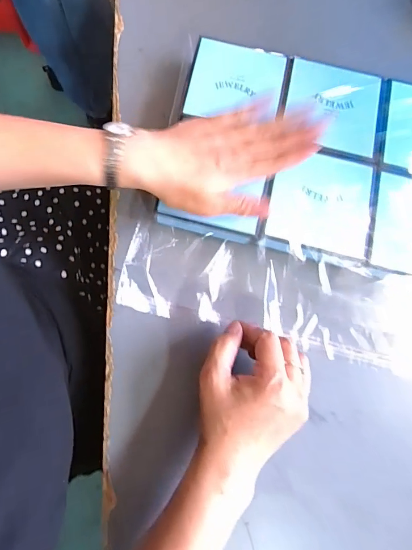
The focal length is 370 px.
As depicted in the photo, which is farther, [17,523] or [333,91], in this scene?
[333,91]

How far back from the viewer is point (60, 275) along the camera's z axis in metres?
0.43

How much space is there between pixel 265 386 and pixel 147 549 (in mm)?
148

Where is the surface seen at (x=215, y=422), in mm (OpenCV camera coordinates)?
(3, 106, 311)

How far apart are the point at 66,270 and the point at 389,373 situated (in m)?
0.36

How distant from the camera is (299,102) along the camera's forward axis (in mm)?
364

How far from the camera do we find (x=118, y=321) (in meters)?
0.38

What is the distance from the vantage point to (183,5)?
459mm

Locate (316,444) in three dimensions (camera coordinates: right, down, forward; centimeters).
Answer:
(9.7, 15.0, 40.3)

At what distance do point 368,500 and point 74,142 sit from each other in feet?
1.36

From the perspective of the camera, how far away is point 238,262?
0.40 m

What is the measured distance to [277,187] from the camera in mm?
359

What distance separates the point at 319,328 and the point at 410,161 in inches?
7.50

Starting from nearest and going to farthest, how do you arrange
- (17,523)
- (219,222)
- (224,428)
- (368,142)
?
(17,523) → (224,428) → (219,222) → (368,142)

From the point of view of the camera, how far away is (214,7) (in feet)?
1.54

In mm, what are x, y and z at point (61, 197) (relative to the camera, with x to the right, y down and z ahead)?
(-230, -125, 544)

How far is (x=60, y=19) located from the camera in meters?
0.57

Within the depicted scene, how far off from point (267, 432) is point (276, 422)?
0.43 inches

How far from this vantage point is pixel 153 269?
1.272ft

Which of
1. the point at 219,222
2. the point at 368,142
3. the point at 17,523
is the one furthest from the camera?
the point at 368,142

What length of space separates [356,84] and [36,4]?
58.3 centimetres

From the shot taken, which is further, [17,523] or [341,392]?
[341,392]

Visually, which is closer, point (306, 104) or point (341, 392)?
point (306, 104)
